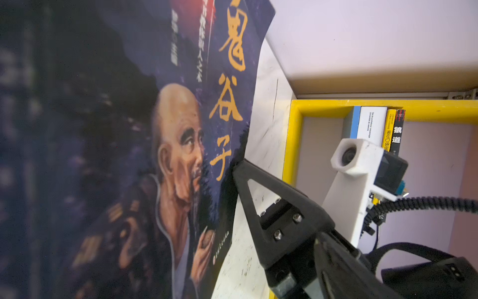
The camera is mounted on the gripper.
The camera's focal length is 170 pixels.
<question>The gripper should line up with the white book seen at (372, 114); which way should it move sideways?
[A] left
[B] right</question>
<answer>[B]</answer>
<question>Looking through the camera, how would the yellow-spined book seen at (392, 111) have to move, left/right, up/down and forward/back, to end up at the white book seen at (372, 114)?
[A] right 26 mm / down 3 mm / forward 16 mm
[B] left 26 mm / down 3 mm / forward 16 mm</question>
<answer>[B]</answer>
